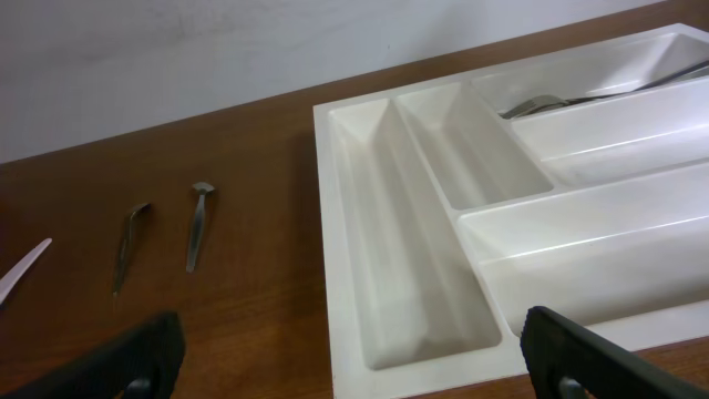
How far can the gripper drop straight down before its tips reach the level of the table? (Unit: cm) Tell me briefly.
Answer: The tool tip's height over the table is 14.7 cm.
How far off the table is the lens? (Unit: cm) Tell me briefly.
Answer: The lens's height over the table is 23.3 cm.
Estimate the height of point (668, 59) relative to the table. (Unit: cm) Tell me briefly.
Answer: Measured up from the table, point (668, 59) is at 2.1 cm.
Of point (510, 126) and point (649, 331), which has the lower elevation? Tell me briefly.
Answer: The one that's lower is point (649, 331).
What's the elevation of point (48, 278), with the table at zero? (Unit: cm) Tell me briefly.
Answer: Relative to the table, the height of point (48, 278) is 0.0 cm.
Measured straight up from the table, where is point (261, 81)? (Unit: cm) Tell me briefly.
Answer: Point (261, 81) is 2.2 cm above the table.
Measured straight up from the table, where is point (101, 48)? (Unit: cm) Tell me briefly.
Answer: Measured up from the table, point (101, 48) is at 12.7 cm.
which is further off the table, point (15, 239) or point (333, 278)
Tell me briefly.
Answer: The one that's higher is point (333, 278).
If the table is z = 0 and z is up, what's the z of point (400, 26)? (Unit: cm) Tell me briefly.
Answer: Point (400, 26) is 5.5 cm above the table.
